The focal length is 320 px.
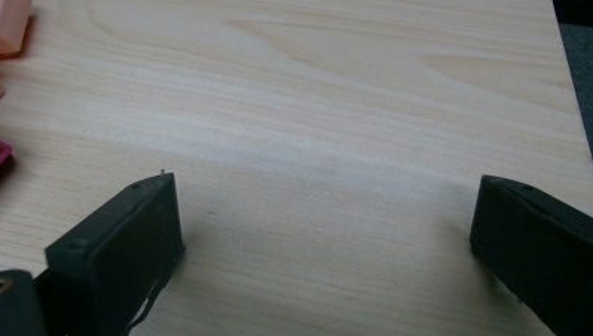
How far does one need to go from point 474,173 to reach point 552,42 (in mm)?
81

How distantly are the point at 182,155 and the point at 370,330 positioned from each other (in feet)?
0.269

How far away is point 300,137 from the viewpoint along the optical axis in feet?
0.383

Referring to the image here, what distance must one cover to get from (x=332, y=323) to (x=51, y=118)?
124 mm

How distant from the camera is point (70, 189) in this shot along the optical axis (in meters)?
0.108

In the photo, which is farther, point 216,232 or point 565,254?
point 216,232

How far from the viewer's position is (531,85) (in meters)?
0.128

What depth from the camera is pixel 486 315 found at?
0.090m

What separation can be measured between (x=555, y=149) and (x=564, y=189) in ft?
0.052

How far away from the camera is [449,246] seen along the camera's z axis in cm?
9.9

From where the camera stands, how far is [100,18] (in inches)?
5.78

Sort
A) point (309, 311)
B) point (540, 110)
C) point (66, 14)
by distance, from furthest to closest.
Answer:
1. point (66, 14)
2. point (540, 110)
3. point (309, 311)

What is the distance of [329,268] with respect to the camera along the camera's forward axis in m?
0.096

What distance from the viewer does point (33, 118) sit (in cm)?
12.1

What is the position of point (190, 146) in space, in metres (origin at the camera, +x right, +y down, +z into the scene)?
(-0.038, -0.008, 0.115)

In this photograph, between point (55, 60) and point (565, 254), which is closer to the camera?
point (565, 254)

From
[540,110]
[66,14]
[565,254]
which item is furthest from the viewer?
[66,14]

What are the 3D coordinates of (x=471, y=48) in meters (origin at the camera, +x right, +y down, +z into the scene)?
(0.075, -0.051, 0.137)

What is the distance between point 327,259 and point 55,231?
0.085 metres

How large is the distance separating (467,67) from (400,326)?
104 millimetres

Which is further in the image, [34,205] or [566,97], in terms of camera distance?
[566,97]

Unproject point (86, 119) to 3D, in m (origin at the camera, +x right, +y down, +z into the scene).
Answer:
(-0.079, -0.018, 0.121)

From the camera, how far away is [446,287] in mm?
93
